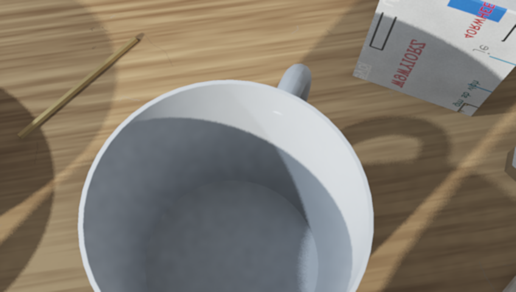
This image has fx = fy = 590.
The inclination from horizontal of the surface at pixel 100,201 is 89°.
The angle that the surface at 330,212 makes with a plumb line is 4°.
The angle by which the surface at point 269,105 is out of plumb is 0°.
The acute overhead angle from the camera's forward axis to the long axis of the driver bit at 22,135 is 40°.
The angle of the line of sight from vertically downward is 21°.
